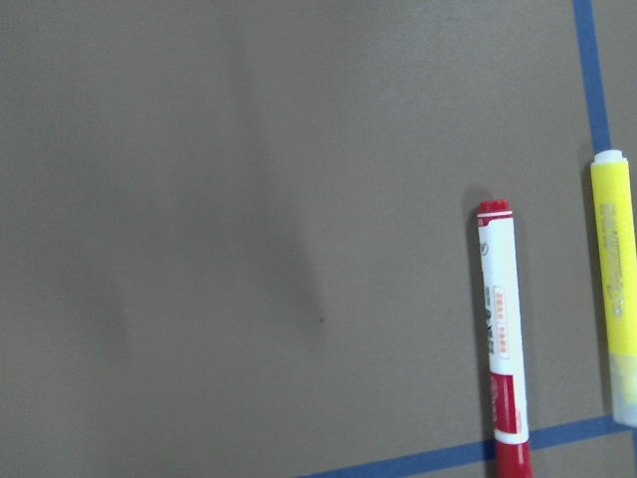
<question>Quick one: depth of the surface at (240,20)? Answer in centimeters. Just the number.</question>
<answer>21.2</answer>
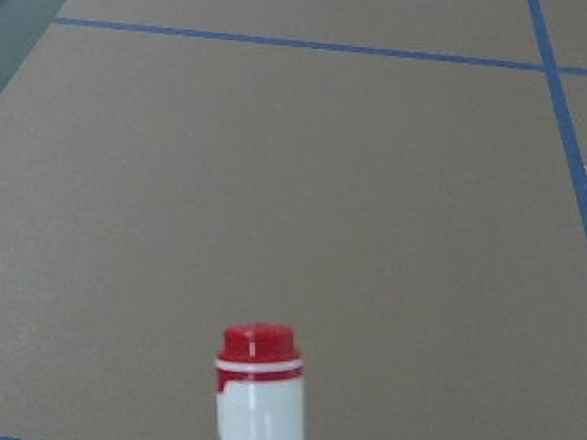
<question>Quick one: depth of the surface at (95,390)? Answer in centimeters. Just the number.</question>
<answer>38.4</answer>
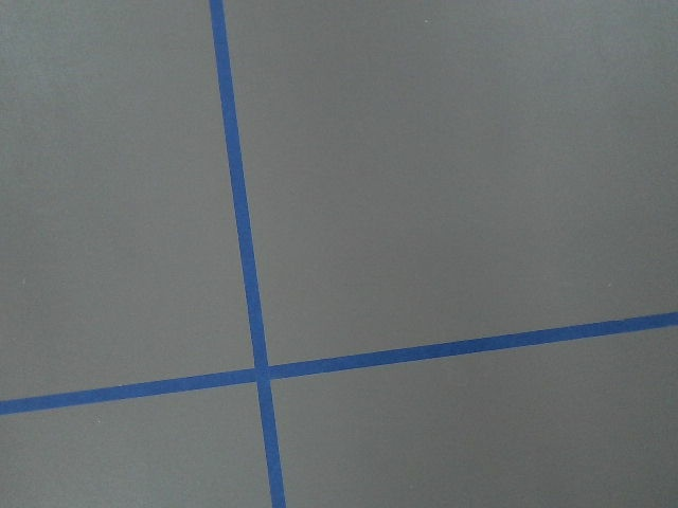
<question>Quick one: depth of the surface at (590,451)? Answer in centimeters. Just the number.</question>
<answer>36.6</answer>
